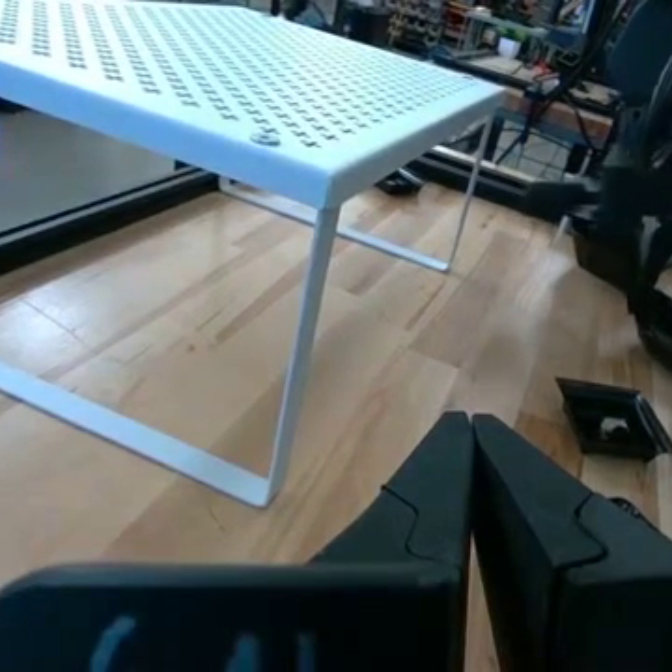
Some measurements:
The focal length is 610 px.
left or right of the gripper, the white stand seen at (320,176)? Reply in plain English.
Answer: From what I can see, left.
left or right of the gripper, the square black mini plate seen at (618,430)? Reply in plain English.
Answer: From what I can see, right.
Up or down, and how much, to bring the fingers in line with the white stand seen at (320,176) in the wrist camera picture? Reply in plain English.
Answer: Approximately 0.040 m up.
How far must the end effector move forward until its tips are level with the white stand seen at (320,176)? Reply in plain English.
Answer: Something like 0.094 m.
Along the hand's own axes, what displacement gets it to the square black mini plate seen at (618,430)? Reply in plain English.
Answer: Move 0.107 m right, 0.119 m down and 0.228 m forward.
